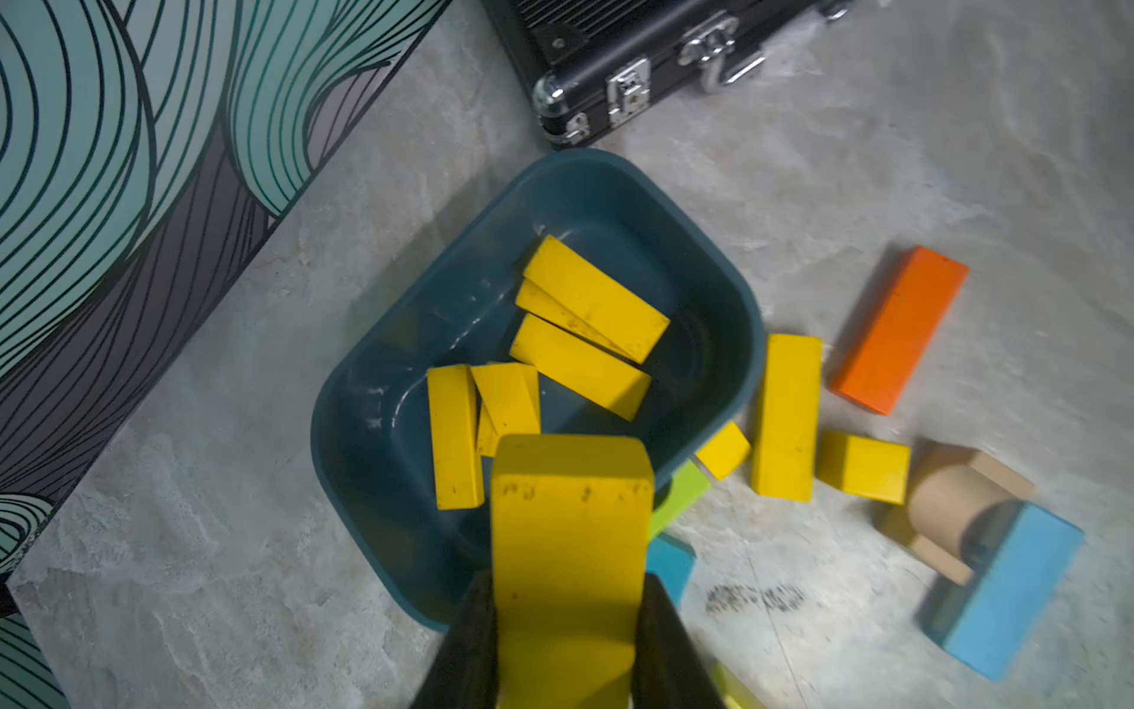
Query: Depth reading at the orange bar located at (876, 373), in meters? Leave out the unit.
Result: 0.226
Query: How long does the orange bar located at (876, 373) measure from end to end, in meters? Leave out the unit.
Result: 0.090
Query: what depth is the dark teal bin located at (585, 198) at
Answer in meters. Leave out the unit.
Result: 0.248
